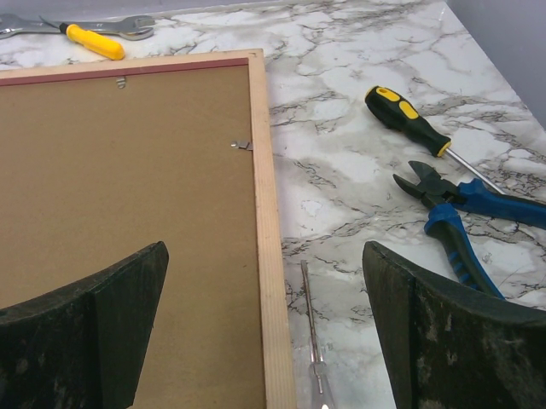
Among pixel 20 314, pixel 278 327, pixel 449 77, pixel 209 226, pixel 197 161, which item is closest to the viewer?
pixel 20 314

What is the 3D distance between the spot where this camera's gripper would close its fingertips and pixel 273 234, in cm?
7.7

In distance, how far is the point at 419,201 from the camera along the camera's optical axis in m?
0.254

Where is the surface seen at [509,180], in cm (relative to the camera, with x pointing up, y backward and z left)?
(2.1, -26.2, -18.5)

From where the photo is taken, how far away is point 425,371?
0.087 m

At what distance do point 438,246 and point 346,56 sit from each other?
234 millimetres

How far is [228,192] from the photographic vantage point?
0.824ft

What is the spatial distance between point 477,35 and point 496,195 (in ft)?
0.856

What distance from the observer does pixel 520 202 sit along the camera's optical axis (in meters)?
0.227

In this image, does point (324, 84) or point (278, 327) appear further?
point (324, 84)

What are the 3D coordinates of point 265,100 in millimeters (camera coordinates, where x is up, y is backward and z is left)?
(95, -300, 9)

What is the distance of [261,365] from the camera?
0.607 ft

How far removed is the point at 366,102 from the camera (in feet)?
0.982

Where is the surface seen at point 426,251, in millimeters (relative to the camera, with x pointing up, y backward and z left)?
(-31, -230, -104)

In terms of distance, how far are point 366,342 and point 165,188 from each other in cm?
17.8

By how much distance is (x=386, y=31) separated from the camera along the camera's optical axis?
0.386 metres

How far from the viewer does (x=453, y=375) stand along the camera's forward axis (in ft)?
0.238

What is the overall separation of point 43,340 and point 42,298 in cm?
2.1

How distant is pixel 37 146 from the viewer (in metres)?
0.287

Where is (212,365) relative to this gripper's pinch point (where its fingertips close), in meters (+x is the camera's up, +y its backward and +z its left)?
(-0.069, -0.037, 0.029)

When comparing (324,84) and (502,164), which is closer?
(502,164)

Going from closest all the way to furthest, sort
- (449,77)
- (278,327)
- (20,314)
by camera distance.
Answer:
(20,314) < (278,327) < (449,77)

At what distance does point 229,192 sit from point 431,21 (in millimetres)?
338

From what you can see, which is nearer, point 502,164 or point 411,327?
point 411,327

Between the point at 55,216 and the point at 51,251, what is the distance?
0.100 ft

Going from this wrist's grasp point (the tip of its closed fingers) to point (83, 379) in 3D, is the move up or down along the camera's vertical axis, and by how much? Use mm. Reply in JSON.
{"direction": "down", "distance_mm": 26}

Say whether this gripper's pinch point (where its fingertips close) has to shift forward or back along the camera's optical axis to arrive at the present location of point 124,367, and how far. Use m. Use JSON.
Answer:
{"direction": "back", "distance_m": 0.040}
